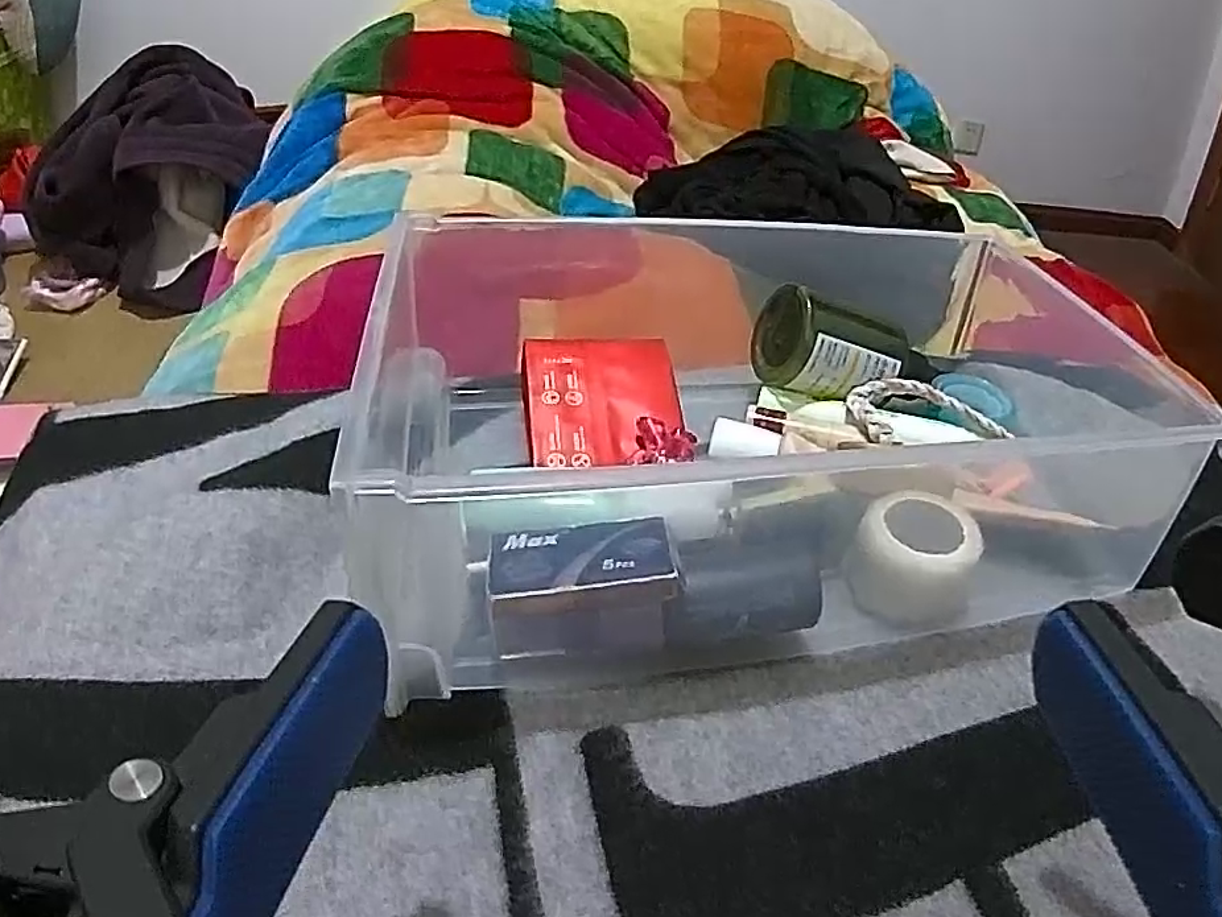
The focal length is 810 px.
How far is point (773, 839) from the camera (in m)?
0.171
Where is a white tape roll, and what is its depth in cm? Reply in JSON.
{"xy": [917, 554], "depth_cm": 20.8}
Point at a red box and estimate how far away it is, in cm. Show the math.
Pixel: (597, 403)
Endpoints: (525, 404), (679, 398)
Span in the image = √((679 − 525)² + (404 − 398)²) = 154 px
Real span ≈ 5.5 cm
Distance from the camera = focal length × real span / span in the image = 810 × 5.5 / 154 = 28.9 cm
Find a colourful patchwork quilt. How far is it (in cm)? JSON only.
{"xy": [581, 86], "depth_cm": 83.2}
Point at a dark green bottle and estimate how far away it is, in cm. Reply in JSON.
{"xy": [832, 352], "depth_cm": 30.6}
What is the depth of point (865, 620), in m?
0.219
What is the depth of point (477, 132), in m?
0.735
